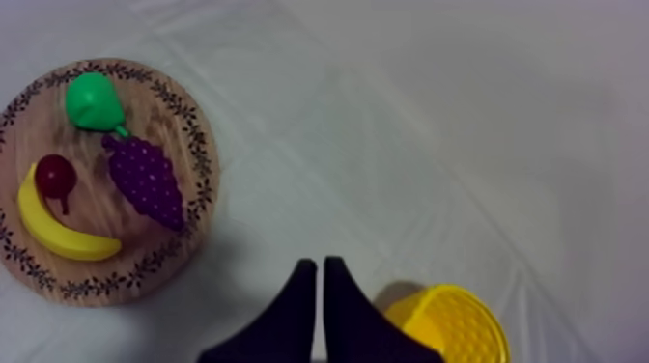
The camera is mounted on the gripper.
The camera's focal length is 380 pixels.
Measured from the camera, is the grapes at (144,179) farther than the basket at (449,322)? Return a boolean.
false
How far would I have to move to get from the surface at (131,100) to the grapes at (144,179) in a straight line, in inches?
Taking depth into account, the surface at (131,100) and the grapes at (144,179) are 5.0 in apart.
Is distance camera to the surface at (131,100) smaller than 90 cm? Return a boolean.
true
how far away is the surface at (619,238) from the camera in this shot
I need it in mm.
From the viewpoint of this photo, the surface at (619,238) is 474 mm away.
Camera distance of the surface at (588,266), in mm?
Seen from the camera, the surface at (588,266) lies at a depth of 537 mm.
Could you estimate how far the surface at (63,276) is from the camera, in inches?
The estimated depth of the surface at (63,276) from the camera is 12.1 in.
